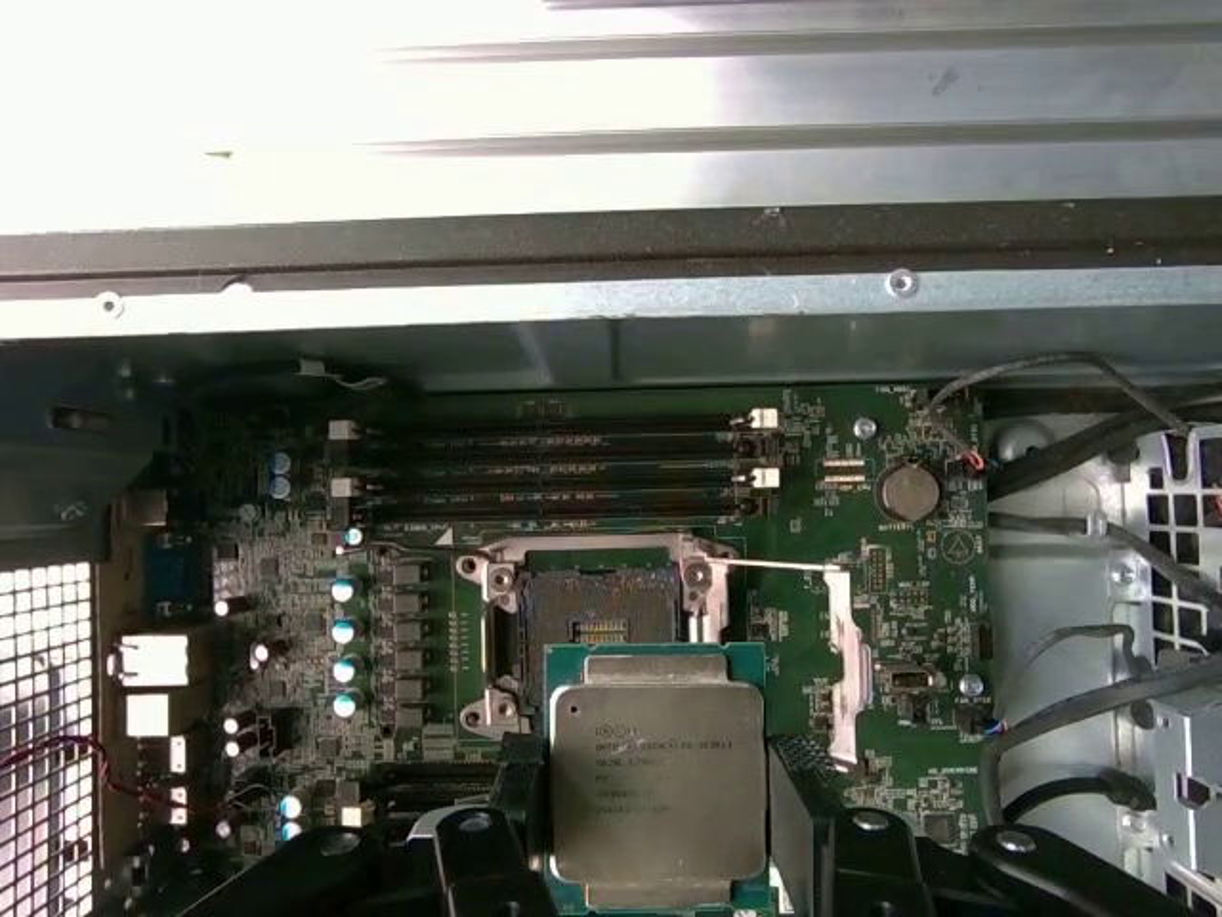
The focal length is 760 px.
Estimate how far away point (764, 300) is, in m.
0.130
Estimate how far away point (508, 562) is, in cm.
27.5
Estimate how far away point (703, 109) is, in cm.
29.5
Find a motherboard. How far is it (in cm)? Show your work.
Pixel: (375, 562)
Edges: (148, 633), (988, 611)
Span in pixels = sqrt((988 - 148)^2 + (633 - 611)^2) = 840 px
Actual span: about 29.5 cm
Distance = focal length * actual span / span in pixels = 760 * 29.5 / 840 = 26.7 cm
